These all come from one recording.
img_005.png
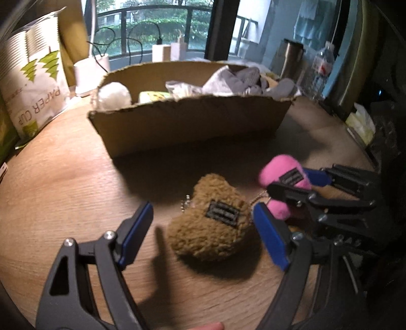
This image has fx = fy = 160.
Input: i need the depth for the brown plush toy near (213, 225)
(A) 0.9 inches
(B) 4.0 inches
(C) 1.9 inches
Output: (B)
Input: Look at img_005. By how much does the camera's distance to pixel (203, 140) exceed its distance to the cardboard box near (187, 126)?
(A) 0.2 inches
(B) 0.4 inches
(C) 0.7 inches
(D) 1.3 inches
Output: (D)
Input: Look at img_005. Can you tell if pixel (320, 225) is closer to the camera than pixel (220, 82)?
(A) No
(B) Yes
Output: (B)
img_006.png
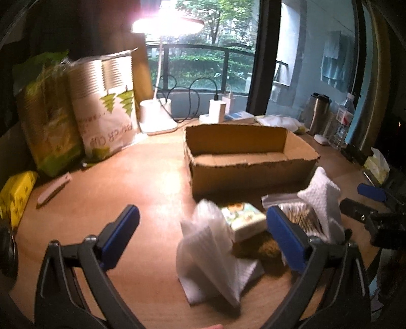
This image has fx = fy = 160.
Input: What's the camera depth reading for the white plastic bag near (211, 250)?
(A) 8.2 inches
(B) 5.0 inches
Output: (B)
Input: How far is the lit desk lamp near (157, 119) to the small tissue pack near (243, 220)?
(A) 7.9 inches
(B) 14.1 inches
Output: (B)
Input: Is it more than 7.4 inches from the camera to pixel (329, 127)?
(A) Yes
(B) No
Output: (A)
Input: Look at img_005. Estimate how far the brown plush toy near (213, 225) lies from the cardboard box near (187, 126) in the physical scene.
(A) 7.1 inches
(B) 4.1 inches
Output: (B)
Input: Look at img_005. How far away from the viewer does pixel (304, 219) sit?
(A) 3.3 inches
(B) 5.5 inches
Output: (B)
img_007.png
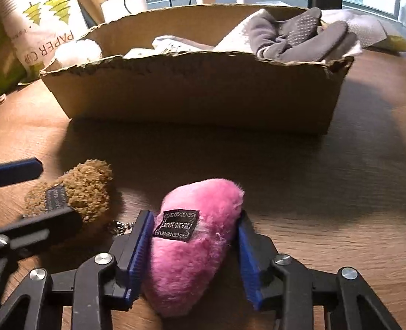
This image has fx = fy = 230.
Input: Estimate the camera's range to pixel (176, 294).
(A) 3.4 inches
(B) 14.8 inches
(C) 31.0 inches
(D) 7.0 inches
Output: (A)
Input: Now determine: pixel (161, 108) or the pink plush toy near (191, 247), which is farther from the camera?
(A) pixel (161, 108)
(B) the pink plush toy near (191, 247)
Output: (A)
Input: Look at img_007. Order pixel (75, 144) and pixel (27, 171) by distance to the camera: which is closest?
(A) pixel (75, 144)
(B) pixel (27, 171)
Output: (B)
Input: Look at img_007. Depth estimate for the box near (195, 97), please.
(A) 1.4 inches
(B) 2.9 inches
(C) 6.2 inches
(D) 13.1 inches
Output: (C)
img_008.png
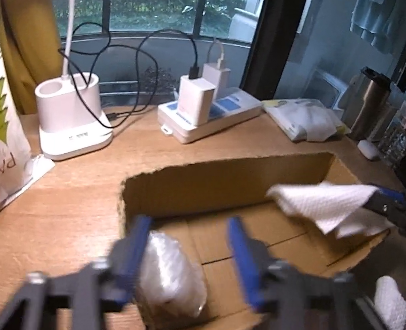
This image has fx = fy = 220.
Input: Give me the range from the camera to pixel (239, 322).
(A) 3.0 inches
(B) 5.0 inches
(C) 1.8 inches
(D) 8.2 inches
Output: (B)
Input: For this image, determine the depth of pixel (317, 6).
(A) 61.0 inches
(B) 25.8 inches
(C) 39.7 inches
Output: (A)
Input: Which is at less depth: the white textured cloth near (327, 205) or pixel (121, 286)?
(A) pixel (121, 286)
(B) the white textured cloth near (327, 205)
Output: (A)
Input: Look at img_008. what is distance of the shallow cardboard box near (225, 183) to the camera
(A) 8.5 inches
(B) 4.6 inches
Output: (A)
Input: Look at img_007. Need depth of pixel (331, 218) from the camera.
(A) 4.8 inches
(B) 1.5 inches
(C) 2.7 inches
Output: (A)
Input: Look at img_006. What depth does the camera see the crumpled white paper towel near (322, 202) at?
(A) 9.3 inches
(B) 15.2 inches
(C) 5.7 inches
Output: (C)
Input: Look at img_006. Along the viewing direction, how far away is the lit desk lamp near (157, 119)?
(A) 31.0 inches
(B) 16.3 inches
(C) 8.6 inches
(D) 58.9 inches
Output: (B)
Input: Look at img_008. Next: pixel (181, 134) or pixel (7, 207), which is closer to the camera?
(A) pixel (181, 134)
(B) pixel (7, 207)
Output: (B)
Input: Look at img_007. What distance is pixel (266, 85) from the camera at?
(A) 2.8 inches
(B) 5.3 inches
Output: (B)
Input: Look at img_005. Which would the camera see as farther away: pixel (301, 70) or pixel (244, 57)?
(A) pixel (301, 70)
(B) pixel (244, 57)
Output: (B)
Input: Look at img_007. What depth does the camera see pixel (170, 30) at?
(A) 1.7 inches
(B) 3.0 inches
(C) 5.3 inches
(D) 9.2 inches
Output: (D)
